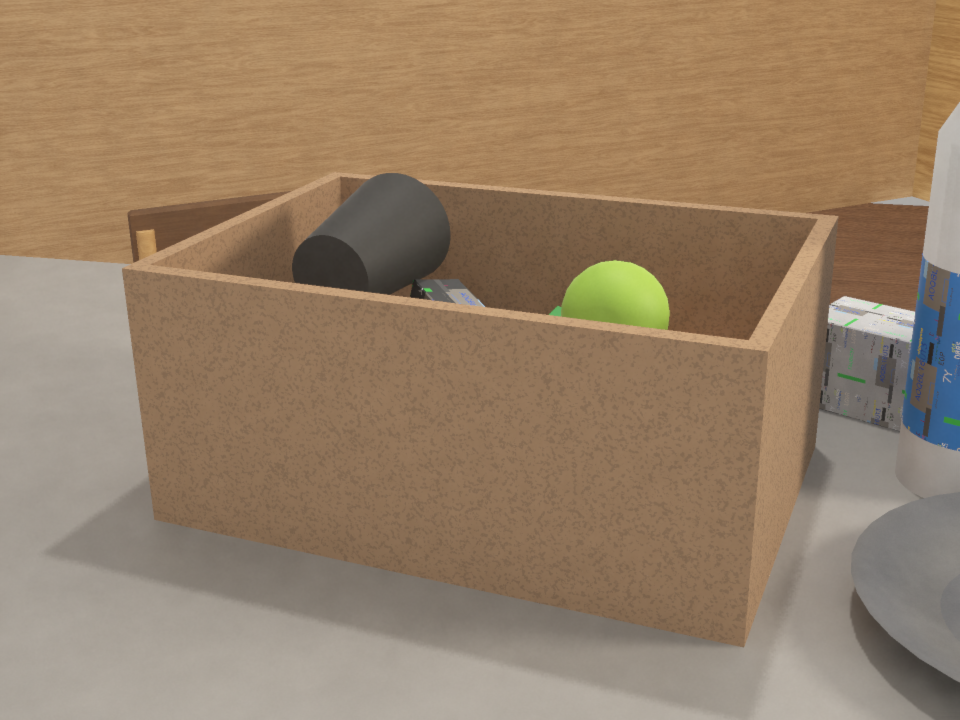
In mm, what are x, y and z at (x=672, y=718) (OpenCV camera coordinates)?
(94, 176, 595)

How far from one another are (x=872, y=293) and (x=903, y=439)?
3.405 meters

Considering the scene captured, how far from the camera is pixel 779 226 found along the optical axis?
813mm

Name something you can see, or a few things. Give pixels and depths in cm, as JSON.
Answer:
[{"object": "cup", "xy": [377, 238], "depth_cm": 76.7}]

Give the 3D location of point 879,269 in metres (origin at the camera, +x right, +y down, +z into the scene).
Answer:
(1.408, -0.319, 4.284)

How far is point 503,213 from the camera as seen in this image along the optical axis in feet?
2.911

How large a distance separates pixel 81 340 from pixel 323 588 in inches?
19.20

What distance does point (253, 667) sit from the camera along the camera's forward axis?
63.8 centimetres

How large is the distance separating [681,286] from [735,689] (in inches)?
12.75

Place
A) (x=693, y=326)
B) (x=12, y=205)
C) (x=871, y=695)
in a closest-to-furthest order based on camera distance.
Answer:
(x=871, y=695) < (x=693, y=326) < (x=12, y=205)

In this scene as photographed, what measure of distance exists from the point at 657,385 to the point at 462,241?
1.077 ft

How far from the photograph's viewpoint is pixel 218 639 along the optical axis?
26.05 inches

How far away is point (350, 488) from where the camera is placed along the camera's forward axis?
2.341ft

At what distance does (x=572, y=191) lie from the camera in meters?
4.484

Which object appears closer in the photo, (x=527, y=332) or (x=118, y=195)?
(x=527, y=332)

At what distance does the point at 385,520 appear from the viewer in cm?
71.2

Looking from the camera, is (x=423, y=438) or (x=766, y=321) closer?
(x=766, y=321)

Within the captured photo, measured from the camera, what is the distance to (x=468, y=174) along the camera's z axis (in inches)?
168.51
